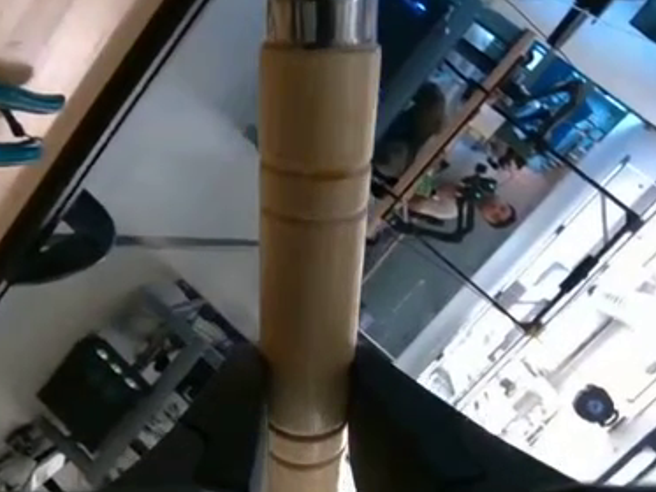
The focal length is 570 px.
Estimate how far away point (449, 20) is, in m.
2.53
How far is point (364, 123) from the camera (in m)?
0.08
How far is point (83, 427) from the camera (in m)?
3.35
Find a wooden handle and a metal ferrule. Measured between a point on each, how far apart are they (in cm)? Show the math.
Wooden handle: pixel (315, 79), depth ≈ 7.4 cm
Metal ferrule: pixel (315, 18), depth ≈ 7.1 cm
Difference across the image ≈ 0.7 cm
Depth difference = 7.4 - 7.1 = 0.3 cm
Total distance = √(difference across the image² + depth difference²) = √(0.7² + 0.3²) = 0.8 cm
